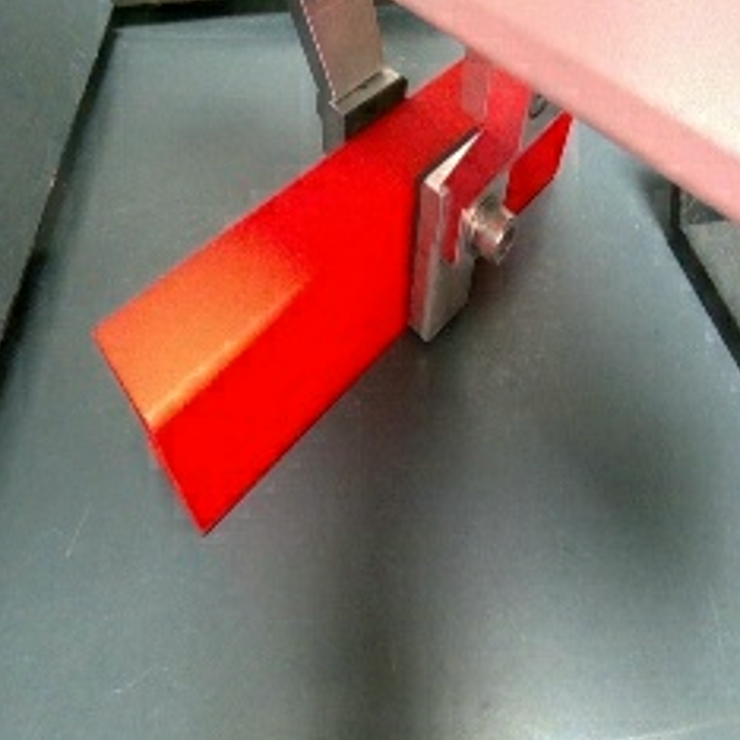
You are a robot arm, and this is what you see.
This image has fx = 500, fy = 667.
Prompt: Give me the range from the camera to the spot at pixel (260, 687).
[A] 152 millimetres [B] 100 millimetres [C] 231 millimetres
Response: B

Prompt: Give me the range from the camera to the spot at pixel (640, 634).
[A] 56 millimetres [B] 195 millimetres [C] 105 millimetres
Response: C

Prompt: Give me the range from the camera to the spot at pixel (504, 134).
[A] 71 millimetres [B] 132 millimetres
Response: B

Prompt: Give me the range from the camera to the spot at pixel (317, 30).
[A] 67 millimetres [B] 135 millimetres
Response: B

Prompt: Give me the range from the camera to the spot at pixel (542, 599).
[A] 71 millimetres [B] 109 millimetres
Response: B

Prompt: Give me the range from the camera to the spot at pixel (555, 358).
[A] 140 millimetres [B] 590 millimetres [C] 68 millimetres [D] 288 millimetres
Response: A

